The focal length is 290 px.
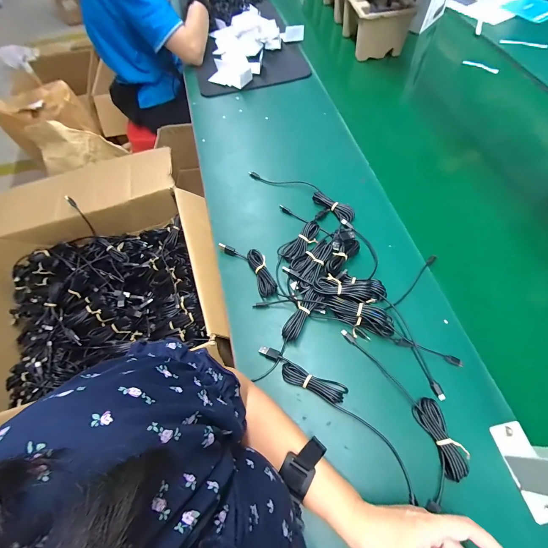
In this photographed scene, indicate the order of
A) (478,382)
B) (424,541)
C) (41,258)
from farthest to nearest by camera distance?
(41,258) > (478,382) > (424,541)

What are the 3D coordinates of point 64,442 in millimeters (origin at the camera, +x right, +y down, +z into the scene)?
(-94, 76, 133)

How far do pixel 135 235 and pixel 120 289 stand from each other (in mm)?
146

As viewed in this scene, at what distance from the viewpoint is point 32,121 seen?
3.920 feet

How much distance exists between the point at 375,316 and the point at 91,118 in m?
1.51

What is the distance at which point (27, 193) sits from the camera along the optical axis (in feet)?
2.35

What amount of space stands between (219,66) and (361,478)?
3.092 feet

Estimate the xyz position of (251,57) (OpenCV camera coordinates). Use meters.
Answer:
(-0.061, -0.585, 0.797)

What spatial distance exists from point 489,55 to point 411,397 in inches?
41.47

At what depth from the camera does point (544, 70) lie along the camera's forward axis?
82.3 cm

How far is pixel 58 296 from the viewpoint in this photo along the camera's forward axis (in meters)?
0.63

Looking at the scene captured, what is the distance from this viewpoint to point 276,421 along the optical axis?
361 mm

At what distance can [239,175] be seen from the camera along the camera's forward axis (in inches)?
24.15

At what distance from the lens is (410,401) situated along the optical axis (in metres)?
0.40

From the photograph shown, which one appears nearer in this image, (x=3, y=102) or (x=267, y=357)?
(x=267, y=357)

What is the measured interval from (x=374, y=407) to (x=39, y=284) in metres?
0.72

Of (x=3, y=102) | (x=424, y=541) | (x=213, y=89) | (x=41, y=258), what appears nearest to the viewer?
(x=424, y=541)

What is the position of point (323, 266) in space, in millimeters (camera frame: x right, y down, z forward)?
(80, -13, 475)

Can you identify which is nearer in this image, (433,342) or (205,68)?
(433,342)

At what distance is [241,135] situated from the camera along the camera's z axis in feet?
2.22

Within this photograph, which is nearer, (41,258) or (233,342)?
(233,342)

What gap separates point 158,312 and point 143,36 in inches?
29.81

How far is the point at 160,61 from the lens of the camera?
34.91 inches
